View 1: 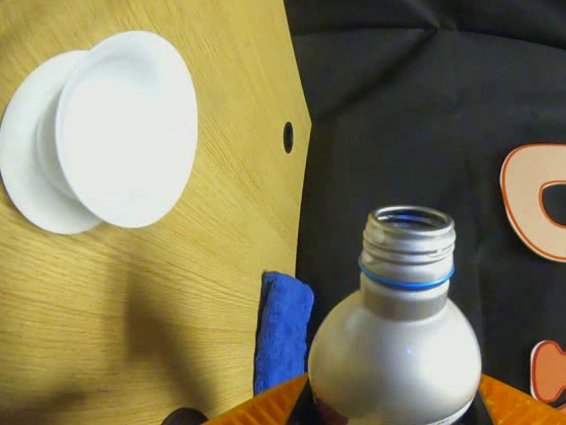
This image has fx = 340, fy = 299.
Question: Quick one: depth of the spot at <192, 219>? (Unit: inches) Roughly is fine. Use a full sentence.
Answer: From where the picture was taken, the spot at <192, 219> is about 11 inches away.

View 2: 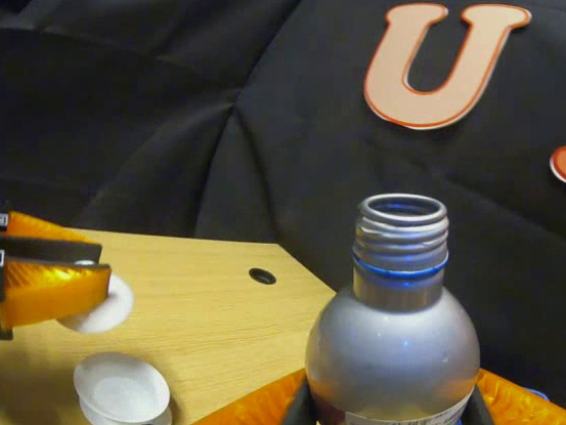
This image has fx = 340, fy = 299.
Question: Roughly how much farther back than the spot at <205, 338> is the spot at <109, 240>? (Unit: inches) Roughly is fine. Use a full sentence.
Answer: How much farther the spot at <109, 240> is than the spot at <205, 338> from the camera: 7 inches.

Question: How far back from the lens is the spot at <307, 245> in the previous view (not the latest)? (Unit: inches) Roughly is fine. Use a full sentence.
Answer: The picture puts the spot at <307, 245> in the previous view (not the latest) at a depth of 22 inches.

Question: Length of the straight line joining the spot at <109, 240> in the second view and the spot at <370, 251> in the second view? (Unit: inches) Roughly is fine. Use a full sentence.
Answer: The real-world distance between the spot at <109, 240> in the second view and the spot at <370, 251> in the second view is approximately 23 inches.

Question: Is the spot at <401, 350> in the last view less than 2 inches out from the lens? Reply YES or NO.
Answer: NO

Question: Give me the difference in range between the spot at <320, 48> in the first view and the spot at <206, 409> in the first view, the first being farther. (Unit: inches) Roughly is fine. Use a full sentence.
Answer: Along the viewing axis, the spot at <320, 48> in the first view lies beyond the spot at <206, 409> in the first view by 18 inches.

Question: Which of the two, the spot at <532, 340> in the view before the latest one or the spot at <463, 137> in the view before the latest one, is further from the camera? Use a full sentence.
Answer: When the spot at <532, 340> in the view before the latest one and the spot at <463, 137> in the view before the latest one are compared by camera distance, the farther is the spot at <463, 137> in the view before the latest one.

